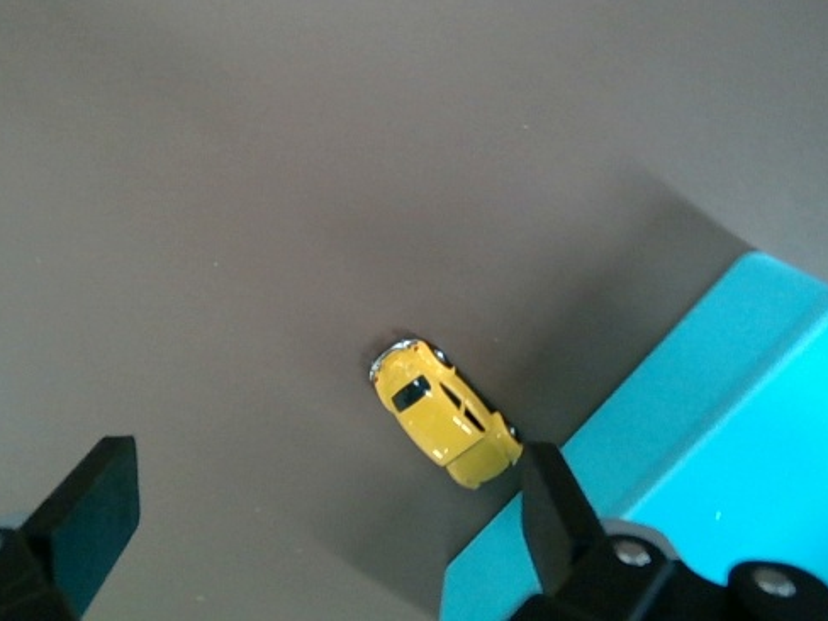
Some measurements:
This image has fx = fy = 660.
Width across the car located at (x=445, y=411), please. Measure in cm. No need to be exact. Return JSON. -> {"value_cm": 5}
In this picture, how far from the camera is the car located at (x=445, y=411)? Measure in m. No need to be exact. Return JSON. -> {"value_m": 0.39}
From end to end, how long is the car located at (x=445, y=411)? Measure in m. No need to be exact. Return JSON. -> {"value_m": 0.11}
